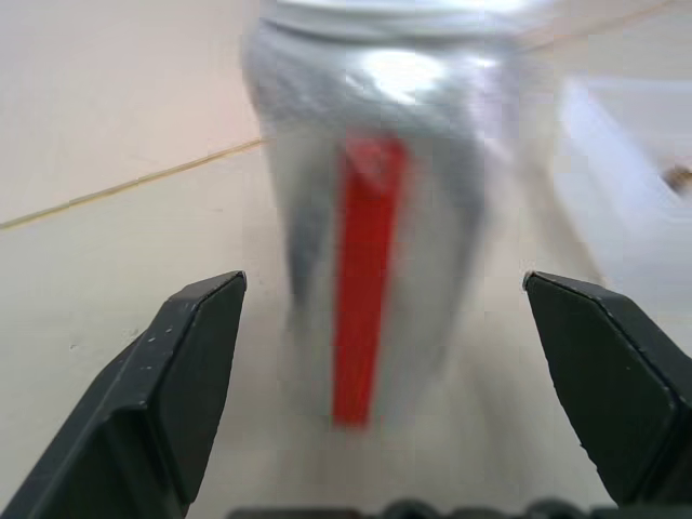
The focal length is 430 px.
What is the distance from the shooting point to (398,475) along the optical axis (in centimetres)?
10.4

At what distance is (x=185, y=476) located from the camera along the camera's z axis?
0.217 ft

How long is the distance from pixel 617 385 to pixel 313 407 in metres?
0.069

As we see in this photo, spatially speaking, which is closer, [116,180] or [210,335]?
[210,335]

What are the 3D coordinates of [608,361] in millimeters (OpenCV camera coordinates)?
(45, 17, 72)

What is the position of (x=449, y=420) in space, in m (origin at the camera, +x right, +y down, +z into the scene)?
(0.027, 0.042, 0.112)

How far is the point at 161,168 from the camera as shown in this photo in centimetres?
20.3

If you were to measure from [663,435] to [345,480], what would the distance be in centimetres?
6.8

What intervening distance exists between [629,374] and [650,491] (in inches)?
0.67

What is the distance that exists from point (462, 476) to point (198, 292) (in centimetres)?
7.7

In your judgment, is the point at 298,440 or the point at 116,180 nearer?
the point at 298,440

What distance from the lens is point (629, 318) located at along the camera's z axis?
0.073 meters

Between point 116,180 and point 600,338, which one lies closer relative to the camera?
point 600,338

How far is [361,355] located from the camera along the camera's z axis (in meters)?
0.103

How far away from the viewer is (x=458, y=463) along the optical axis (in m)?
0.106

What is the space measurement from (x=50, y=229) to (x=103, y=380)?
13.9 cm

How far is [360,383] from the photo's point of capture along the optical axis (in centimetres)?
10.7

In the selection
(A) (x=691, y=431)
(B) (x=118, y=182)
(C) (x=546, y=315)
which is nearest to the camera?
(A) (x=691, y=431)

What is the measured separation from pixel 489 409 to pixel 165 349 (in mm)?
85

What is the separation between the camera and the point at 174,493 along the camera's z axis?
2.61 inches

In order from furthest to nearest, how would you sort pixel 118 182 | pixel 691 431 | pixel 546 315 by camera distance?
pixel 118 182, pixel 546 315, pixel 691 431

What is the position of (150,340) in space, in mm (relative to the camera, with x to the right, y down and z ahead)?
(-31, 12, 67)

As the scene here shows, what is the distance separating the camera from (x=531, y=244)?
166 mm
